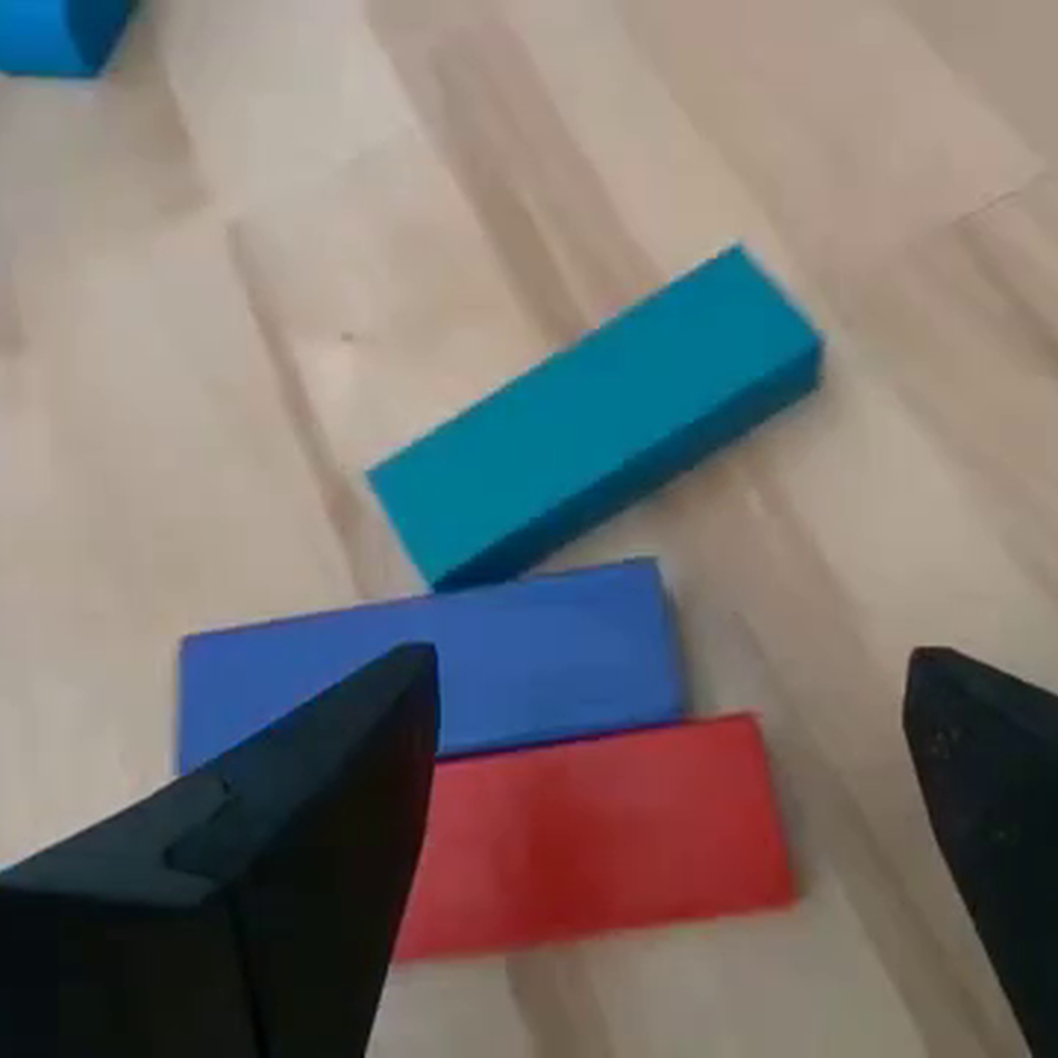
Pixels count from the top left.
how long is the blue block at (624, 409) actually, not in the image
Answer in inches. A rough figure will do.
My estimate is 3 inches.
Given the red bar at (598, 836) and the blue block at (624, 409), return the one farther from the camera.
The blue block is the farther one.
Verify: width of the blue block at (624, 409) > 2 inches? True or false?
False
